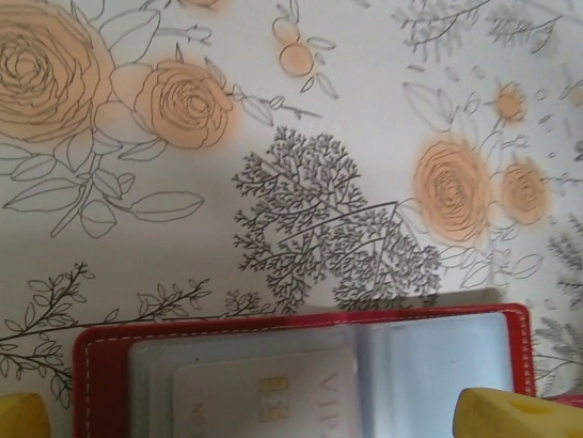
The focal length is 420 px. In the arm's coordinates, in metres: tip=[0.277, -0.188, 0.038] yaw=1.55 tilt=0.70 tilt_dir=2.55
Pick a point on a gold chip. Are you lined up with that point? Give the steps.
Gold chip: at (263, 417)
Spot straight below the gripper: (230, 397)
Error right in the picture ≈ 0.010 m
Error up in the picture ≈ -0.007 m
Picture right, in the arm's axes = (cos(yaw), sin(yaw)) = (cos(1.55), sin(1.55)) = (0.021, 1.000)
Picture up, in the arm's axes = (-sin(yaw), cos(yaw)) = (-1.000, 0.021)
Move = error right * picture right + error up * picture up = 0.010 * (0.021, 1.000) + (-0.007) * (-1.000, 0.021) = (0.007, 0.010) m
Target = tip + move = (0.277, -0.188) + (0.007, 0.010) = (0.284, -0.178) m
Distance to move = sqrt(0.007^2 + 0.010^2) = 0.012 m
Lined up (within 0.02 m)? 0.012 < 0.02, so yes
